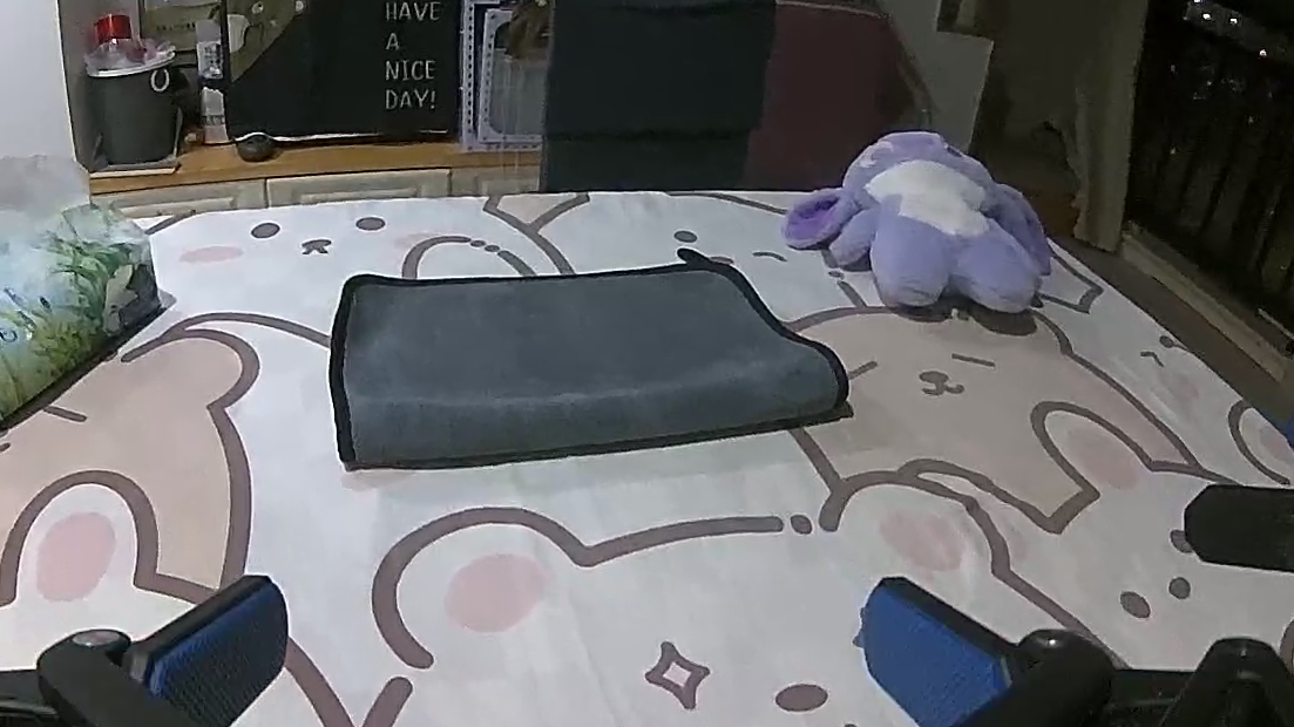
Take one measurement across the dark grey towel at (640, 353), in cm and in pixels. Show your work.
Real span ~ 30.4 cm
Edge pixels: (331, 376), (811, 341)
Span in pixels = sqrt((811 - 331)**2 + (376 - 341)**2) = 481 px
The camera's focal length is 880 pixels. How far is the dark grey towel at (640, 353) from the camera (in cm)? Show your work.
Depth = focal length * real span / span in pixels = 880 * 30.4 / 481 = 55.6 cm
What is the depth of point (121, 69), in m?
1.955
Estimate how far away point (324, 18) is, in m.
2.043
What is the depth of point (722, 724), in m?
0.346
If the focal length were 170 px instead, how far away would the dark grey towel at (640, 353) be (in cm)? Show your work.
Depth = focal length * real span / span in pixels = 170 * 30.4 / 481 = 10.7 cm
